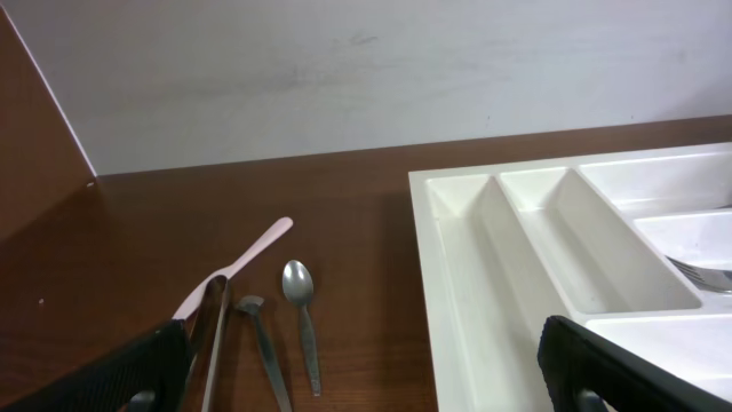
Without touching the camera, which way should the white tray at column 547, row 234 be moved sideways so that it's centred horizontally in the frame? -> Left.
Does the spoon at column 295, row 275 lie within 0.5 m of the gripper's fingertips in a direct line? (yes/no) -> Yes.
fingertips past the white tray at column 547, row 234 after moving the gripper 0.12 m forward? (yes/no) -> No.
